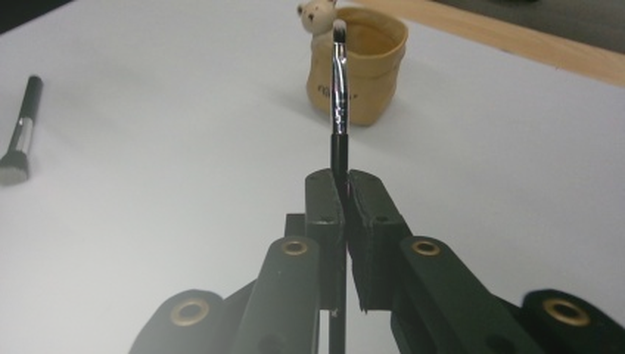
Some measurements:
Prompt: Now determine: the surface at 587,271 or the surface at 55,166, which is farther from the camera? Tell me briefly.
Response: the surface at 55,166

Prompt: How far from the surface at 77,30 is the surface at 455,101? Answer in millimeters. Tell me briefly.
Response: 475 millimeters

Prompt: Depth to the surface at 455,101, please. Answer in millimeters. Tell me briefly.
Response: I'd say 315 millimeters.

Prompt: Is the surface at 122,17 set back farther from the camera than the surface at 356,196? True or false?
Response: true

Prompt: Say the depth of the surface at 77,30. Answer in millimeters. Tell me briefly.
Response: It's 417 millimeters away.

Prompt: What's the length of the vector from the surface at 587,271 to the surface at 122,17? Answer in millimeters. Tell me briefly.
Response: That's roughly 569 millimeters.

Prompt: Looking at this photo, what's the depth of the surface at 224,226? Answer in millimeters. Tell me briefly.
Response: The depth is 249 millimeters.

